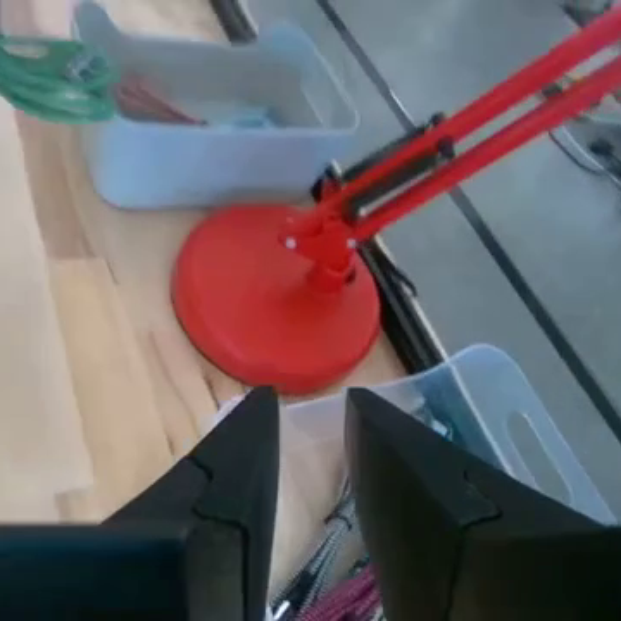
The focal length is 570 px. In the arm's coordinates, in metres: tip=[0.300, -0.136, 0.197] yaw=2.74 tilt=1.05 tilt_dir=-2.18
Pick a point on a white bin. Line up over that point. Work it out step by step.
White bin: pixel (161, 164)
Going straight down, the gripper lands at: (131, 608)
Offset right in the picture ≈ -0.024 m, ignoring height (the point only appears right of the landing spot because of the viewpoint)
Offset up in the picture ≈ 0.256 m
Picture right, in the arm's axes = (cos(yaw), sin(yaw)) = (cos(2.74), sin(2.74)) = (-0.920, 0.391)
Picture up, in the arm's axes = (-sin(yaw), cos(yaw)) = (-0.391, -0.920)
Move = offset right * picture right + offset up * picture up = -0.024 * (-0.920, 0.391) + 0.256 * (-0.391, -0.920) = (-0.078, -0.245) m
New position = tip + move = (0.300, -0.136) + (-0.078, -0.245) = (0.222, -0.381) m
Length of the move = sqrt((-0.078)^2 + (-0.245)^2) = 0.257 m
Already lined up (within 0.02 m)? 0.257 >= 0.02, so no
